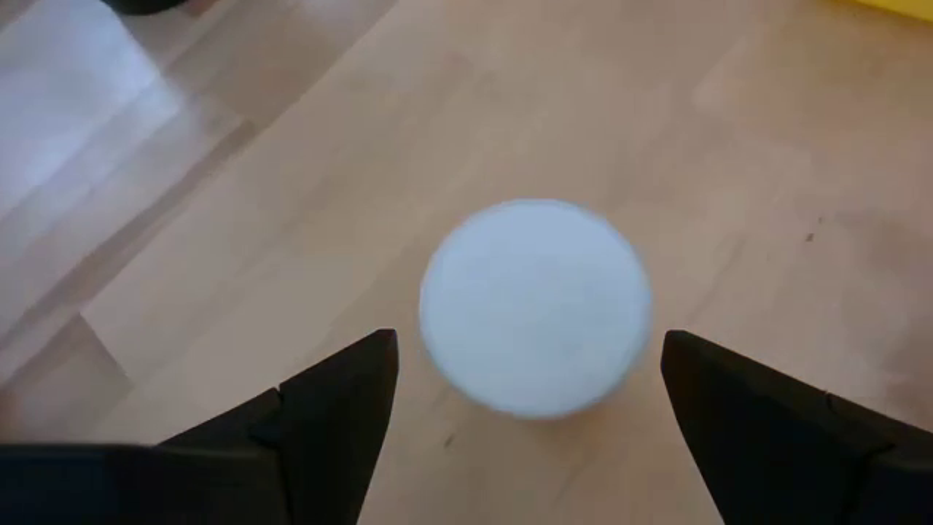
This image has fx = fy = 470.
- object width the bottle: 44 millimeters
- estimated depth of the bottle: 92 millimeters
